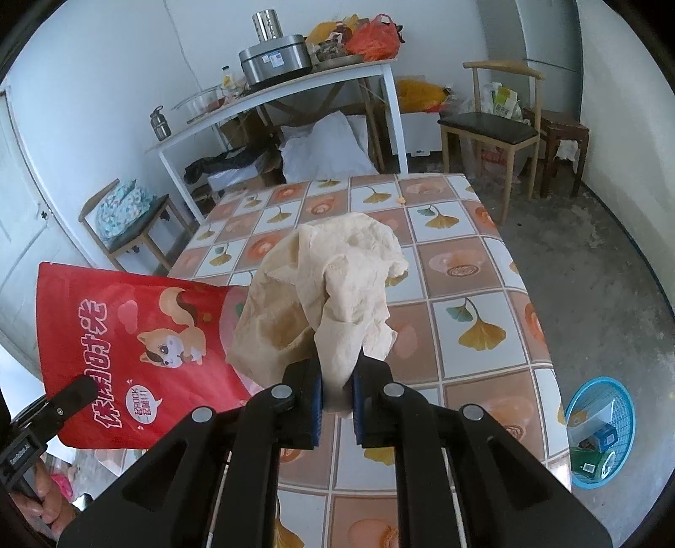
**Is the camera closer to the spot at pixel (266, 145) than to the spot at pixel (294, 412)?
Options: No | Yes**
No

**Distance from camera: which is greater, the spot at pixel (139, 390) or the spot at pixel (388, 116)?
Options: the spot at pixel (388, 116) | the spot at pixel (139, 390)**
the spot at pixel (388, 116)

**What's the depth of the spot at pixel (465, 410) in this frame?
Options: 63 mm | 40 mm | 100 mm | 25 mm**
63 mm

